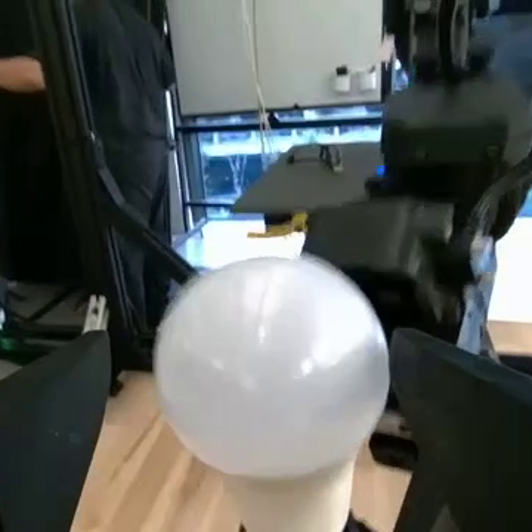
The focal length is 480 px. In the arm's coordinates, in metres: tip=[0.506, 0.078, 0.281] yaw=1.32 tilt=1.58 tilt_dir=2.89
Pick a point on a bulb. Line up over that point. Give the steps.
Bulb: at (274, 374)
Spot straight below the gripper: (264, 507)
Offset right in the image: about 0.003 m
Offset up in the image: about -0.007 m (measured parallel to the ground, though from here the point appears above the landing spot)
Image right, in the arm's axes = (cos(yaw), sin(yaw)) = (cos(1.32), sin(1.32)) = (0.248, 0.969)
Image up, in the arm's axes = (-sin(yaw), cos(yaw)) = (-0.969, 0.248)
Move = offset right * image right + offset up * image up = 0.003 * (0.248, 0.969) + (-0.007) * (-0.969, 0.248) = (0.008, 0.001) m
Target = tip + move = (0.506, 0.078) + (0.008, 0.001) = (0.514, 0.079) m
Distance to move = sqrt(0.008^2 + 0.001^2) = 0.008 m
Lined up before the move (within 0.02 m)? 0.008 < 0.02, so yes
